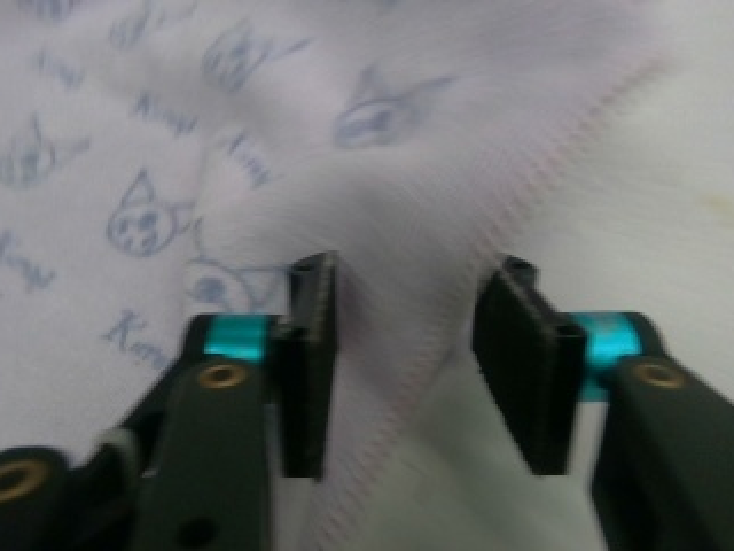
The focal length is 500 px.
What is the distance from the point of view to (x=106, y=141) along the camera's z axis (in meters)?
0.153

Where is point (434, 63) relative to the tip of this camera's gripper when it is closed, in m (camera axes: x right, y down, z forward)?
(0.012, -0.064, 0.022)

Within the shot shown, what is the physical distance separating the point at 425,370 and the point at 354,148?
59 millimetres

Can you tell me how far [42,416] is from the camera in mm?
97

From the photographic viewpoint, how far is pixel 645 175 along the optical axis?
0.131 metres

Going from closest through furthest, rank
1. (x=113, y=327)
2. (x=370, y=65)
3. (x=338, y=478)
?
(x=338, y=478) → (x=113, y=327) → (x=370, y=65)

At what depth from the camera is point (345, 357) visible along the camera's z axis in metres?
0.095

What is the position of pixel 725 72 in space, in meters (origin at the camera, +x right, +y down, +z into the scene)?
(0.103, -0.059, 0.145)

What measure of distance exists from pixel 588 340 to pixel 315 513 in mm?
51

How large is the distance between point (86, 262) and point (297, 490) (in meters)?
0.080

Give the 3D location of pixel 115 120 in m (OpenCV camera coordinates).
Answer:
(-0.081, -0.050, 0.159)

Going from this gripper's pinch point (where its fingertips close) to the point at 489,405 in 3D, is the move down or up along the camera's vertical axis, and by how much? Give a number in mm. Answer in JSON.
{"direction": "down", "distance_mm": 21}

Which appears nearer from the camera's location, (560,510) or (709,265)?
(560,510)

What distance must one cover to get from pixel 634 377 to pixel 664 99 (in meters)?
0.109

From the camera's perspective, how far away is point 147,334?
10.5 centimetres

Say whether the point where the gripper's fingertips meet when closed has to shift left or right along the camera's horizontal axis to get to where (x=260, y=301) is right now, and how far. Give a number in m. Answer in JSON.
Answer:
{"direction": "left", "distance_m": 0.028}

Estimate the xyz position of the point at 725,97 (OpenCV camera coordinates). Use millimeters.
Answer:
(100, -50, 141)

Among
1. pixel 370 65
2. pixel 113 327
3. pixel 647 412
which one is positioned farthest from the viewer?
pixel 370 65

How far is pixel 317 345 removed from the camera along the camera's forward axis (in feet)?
0.244

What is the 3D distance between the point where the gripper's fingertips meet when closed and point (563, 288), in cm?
4.0

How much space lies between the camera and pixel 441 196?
0.097 m

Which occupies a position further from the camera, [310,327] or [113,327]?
[113,327]

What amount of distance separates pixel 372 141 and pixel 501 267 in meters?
0.049

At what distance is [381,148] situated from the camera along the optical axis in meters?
0.116

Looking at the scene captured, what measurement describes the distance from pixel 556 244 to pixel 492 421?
47 mm

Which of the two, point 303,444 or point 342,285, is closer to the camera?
point 303,444

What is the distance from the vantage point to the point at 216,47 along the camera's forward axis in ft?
0.527
